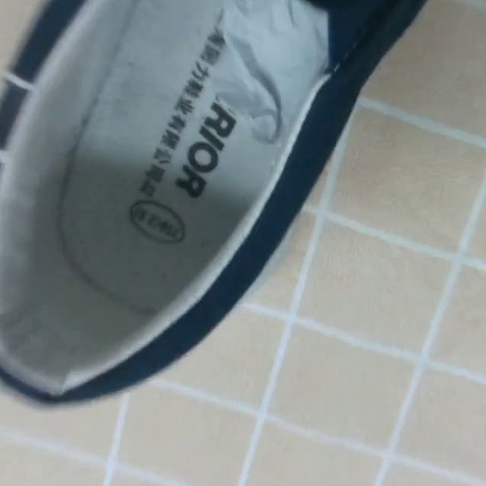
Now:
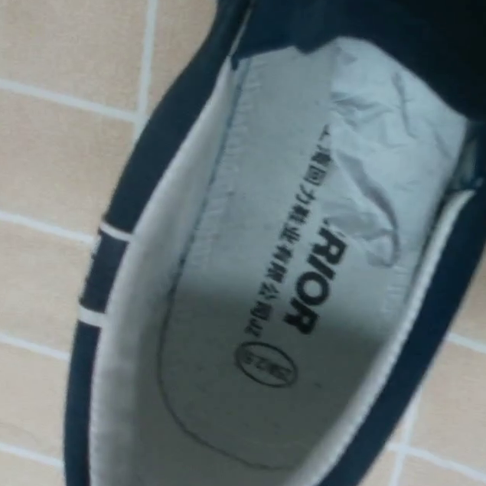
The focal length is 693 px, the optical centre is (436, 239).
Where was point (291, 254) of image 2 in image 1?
[184, 124]
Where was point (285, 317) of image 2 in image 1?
[177, 181]
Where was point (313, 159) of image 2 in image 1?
[209, 39]
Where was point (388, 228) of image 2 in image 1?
[273, 109]
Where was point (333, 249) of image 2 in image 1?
[223, 124]
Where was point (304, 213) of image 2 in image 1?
[198, 88]
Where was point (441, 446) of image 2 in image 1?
[326, 316]
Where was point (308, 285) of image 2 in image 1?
[199, 154]
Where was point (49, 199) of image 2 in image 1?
out of view
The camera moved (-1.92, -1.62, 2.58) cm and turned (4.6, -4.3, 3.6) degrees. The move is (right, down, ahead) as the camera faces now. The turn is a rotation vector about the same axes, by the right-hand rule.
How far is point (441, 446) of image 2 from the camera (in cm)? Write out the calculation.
Match in image 1: (326, 316)
Lens distortion: small
Corrected for the turn = (326, 316) rotated by (-4.6, 4.3, -3.6) degrees = (385, 377)
Shift in y = 377 − 446 = -69 px
Pixels from centre = 377 − 239 = 138 px
Depth = (focal length × move down − pixels from centre × move ahead) ÷ shift = (693 × (-1.62) − 138 × 2.58) ÷ (-69) = (-1122.66 − 356.04) ÷ (-69) = -1478.7 ÷ (-69) = 21.4 cm
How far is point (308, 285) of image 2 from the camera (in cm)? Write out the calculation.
Match in image 1: (199, 154)
Lens distortion: small
Corrected for the turn = (199, 154) rotated by (-4.6, 4.3, -3.6) degrees = (254, 224)
Shift in y = 224 − 285 = -61 px
Pixels from centre = 224 − 239 = -15 px
Depth = (focal length × move down − pixels from centre × move ahead) ÷ shift = (693 × (-1.62) − (-15) × 2.58) ÷ (-61) = (-1122.66 − (-38.7)) ÷ (-61) = -1083.96 ÷ (-61) = 17.8 cm
